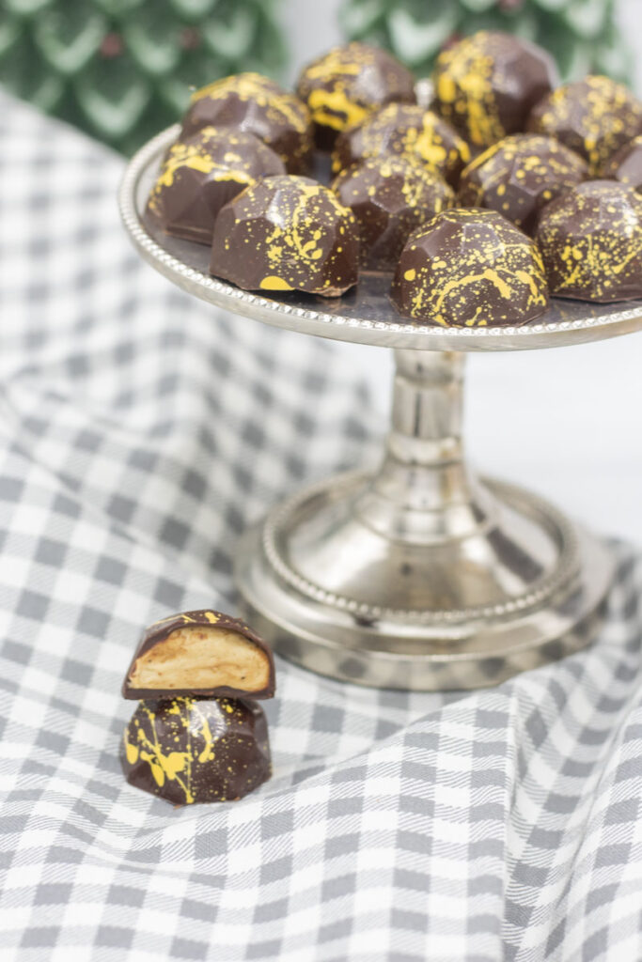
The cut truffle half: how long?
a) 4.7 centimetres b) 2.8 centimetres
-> b
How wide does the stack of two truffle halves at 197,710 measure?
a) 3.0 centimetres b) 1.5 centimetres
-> a
